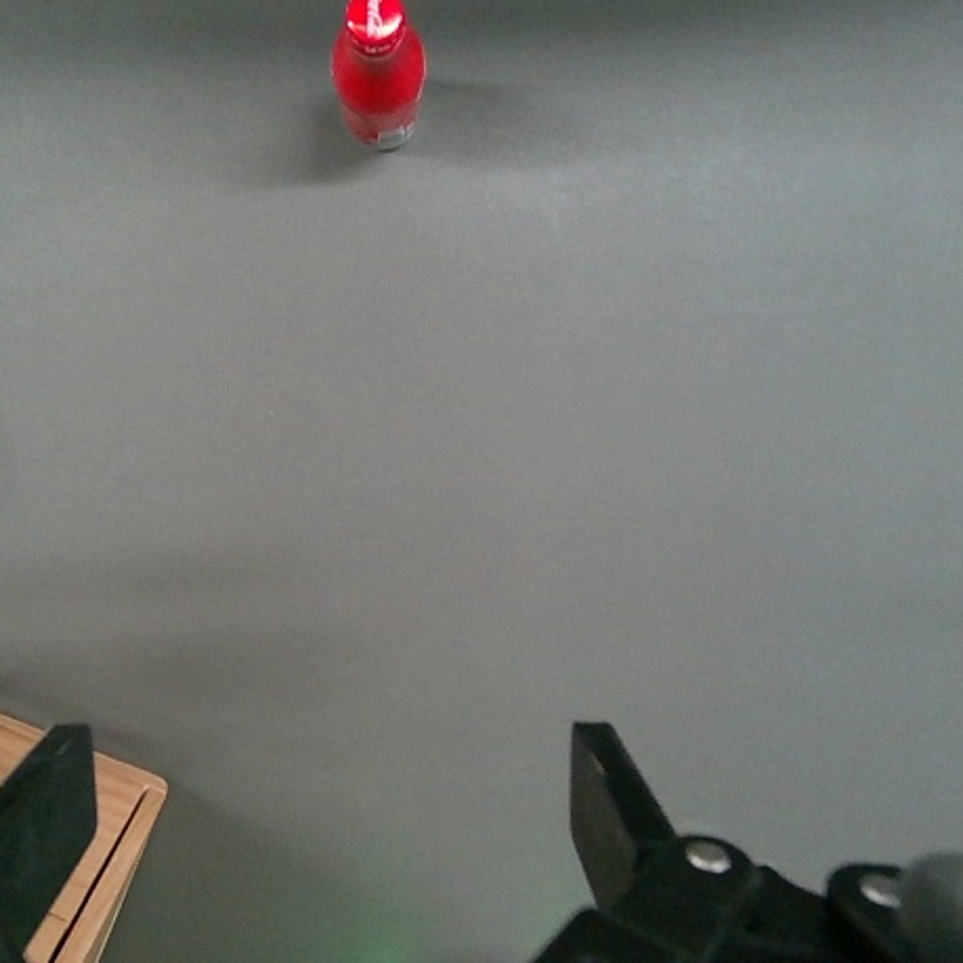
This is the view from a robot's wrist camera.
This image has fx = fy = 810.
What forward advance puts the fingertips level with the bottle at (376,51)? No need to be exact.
Estimated 0.29 meters.
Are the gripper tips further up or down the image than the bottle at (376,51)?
In the image, the gripper tips appear further down.
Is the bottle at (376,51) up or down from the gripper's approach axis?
Shift up.
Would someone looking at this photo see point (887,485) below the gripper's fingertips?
No.
